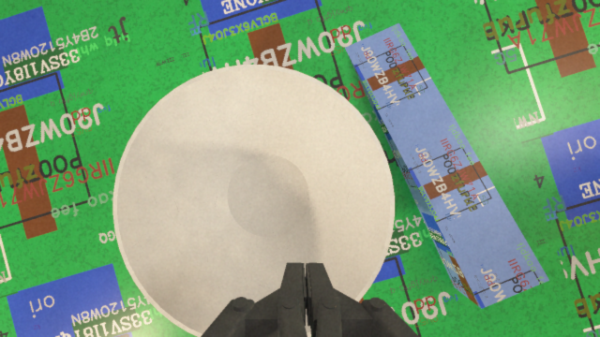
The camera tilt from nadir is 2°.
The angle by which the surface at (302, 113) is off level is 54°.
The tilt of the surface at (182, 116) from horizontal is 60°.
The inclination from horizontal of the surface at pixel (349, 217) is 51°.
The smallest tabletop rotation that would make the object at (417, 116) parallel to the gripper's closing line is 65°.
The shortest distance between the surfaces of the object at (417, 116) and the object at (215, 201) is 47 mm.
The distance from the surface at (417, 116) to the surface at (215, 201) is 172 mm.
